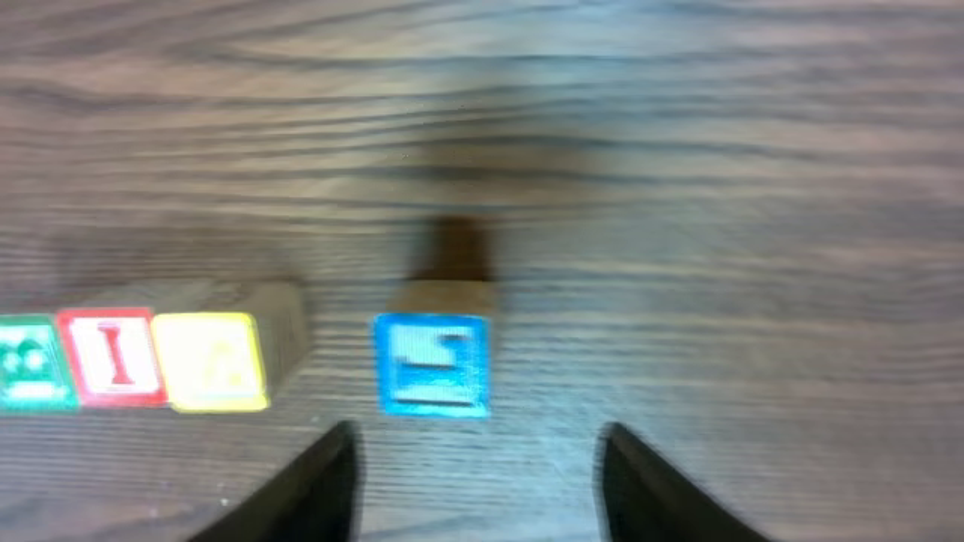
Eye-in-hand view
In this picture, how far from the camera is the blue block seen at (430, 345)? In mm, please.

It's 127 millimetres away.

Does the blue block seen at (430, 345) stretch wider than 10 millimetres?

Yes

